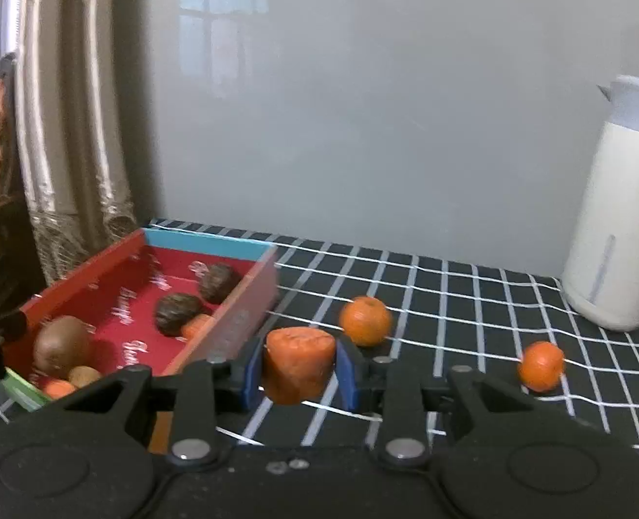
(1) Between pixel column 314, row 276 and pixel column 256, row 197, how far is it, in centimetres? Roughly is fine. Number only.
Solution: 20
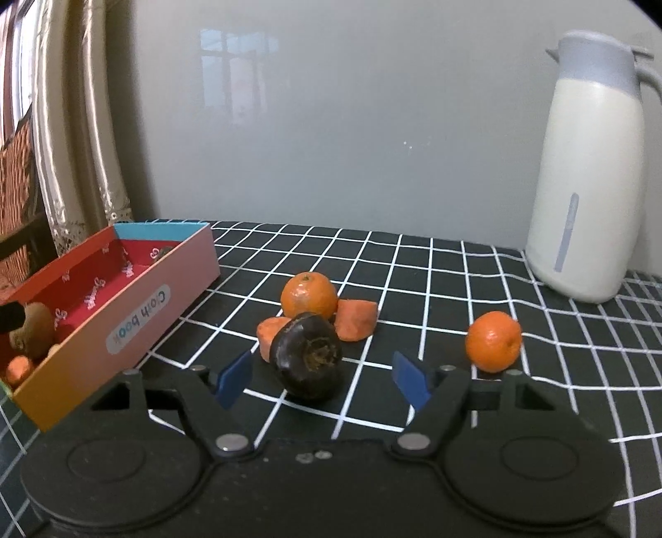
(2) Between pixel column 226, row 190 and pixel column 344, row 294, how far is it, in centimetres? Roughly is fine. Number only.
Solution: 32
